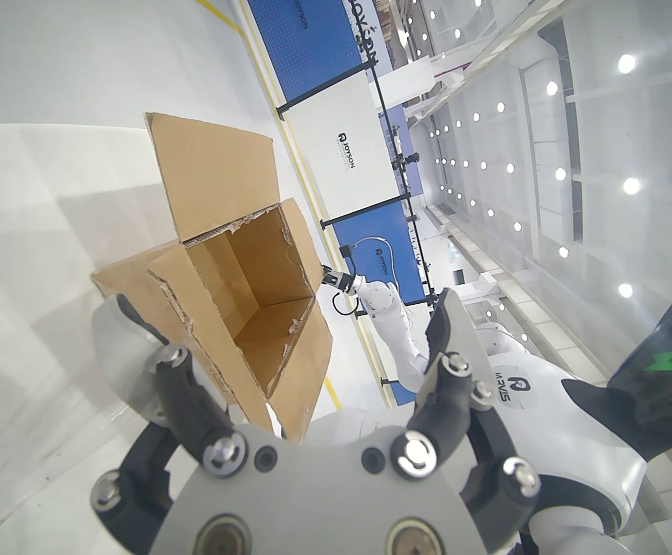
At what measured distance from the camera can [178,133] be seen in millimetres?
241

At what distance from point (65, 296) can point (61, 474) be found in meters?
0.187

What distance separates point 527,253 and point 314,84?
20.349 ft

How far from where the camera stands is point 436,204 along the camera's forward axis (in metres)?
8.077

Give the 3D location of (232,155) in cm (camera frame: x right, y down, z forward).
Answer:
(-11.8, -16.9, 33.2)

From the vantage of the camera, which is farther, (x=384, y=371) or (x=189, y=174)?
(x=384, y=371)

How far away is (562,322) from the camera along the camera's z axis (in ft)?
16.326

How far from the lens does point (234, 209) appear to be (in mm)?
345

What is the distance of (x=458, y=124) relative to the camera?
22.312 ft

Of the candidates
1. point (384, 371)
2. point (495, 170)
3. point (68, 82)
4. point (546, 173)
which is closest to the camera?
point (68, 82)

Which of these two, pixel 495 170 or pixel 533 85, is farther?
pixel 495 170

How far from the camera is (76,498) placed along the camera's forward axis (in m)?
0.226

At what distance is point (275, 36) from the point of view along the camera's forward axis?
2.470 metres

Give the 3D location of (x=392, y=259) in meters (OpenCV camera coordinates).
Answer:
(0.928, -0.294, 3.275)

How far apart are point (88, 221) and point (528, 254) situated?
7.723 meters

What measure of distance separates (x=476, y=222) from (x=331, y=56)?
6.670 metres

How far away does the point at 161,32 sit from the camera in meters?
1.353

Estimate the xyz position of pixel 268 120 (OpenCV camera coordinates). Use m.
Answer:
(-0.544, -1.655, 2.536)

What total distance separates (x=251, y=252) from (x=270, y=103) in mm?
2850

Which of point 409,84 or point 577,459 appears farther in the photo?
point 409,84

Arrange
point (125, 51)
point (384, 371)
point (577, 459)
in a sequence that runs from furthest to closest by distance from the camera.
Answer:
point (384, 371) > point (125, 51) > point (577, 459)

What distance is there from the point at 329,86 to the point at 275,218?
9.279 ft

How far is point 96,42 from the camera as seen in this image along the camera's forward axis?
97.3cm
